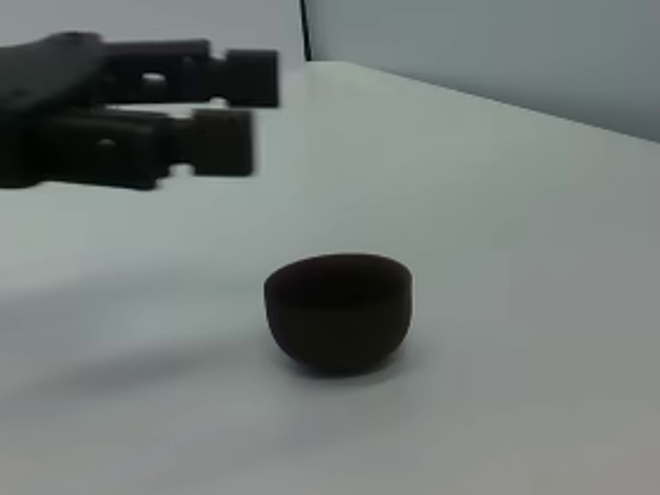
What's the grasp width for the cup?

4.8 cm

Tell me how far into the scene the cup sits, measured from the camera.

46.8 cm

